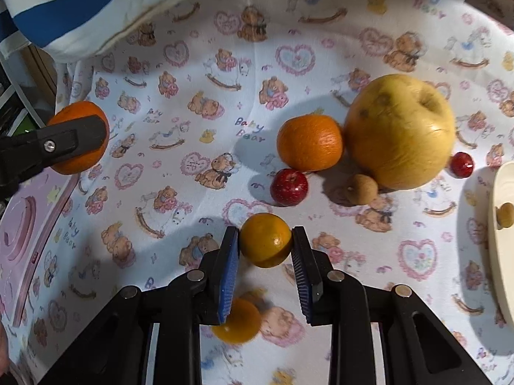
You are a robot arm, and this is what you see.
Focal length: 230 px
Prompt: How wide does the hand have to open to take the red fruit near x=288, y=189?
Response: About 26 mm.

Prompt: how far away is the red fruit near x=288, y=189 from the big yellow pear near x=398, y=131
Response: I get 82 mm.

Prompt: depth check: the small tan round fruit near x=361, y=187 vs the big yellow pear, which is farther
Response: The small tan round fruit sits farther back.

